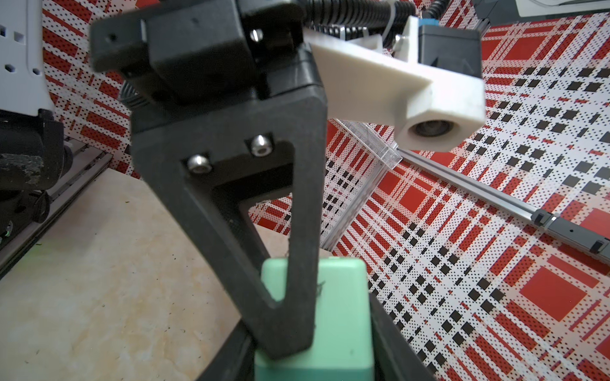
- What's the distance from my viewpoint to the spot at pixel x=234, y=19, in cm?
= 6.0
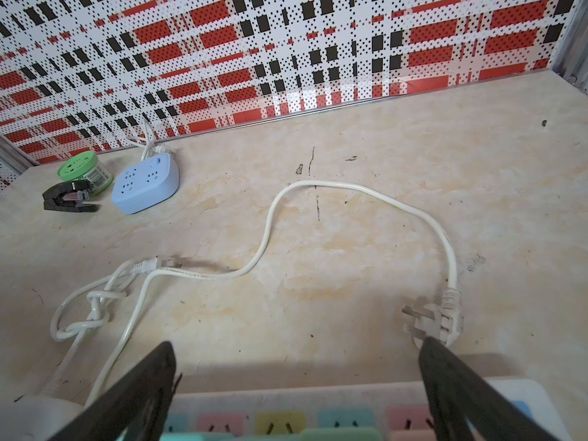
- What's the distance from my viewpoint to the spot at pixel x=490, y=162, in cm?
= 28.7
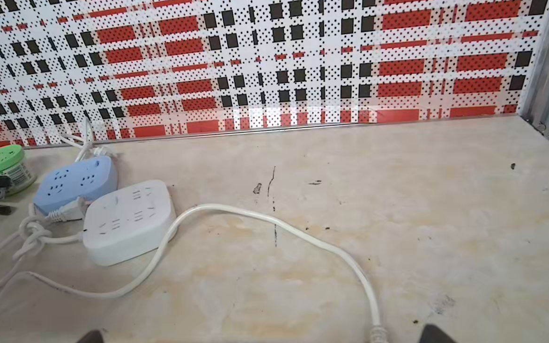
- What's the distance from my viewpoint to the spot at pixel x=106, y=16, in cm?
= 51.4
